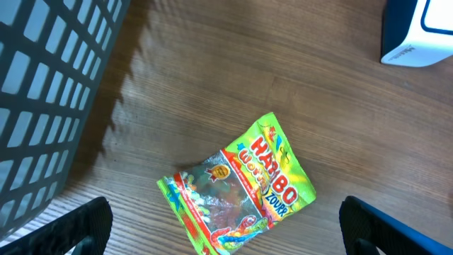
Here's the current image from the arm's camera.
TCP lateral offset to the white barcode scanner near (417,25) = right 0.25 metres
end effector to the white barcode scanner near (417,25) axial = 0.26 metres
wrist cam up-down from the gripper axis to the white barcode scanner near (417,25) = up 0.06 metres
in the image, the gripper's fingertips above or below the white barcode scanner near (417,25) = below
